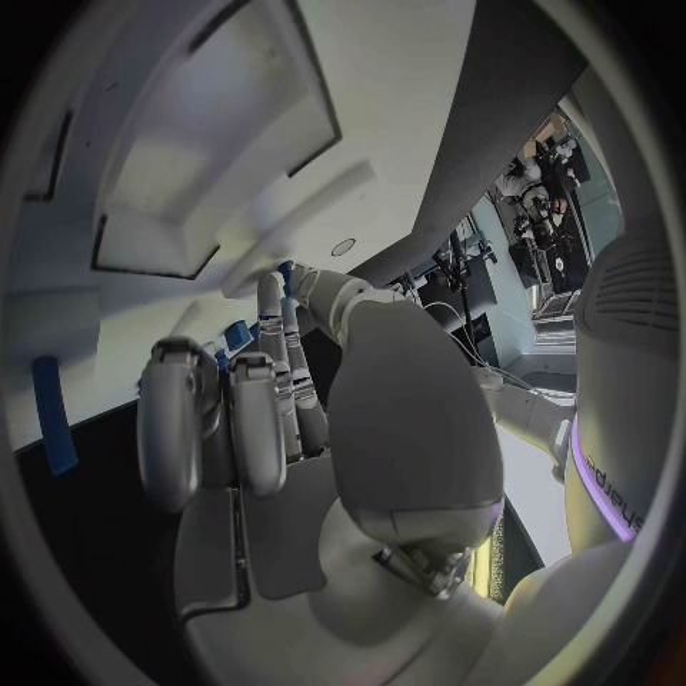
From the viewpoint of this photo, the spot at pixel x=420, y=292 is 51 in away.
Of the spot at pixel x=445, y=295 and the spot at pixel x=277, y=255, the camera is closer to the spot at pixel x=277, y=255.
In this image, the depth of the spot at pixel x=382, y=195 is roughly 5 in.
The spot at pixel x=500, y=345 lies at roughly 92 in from the camera.
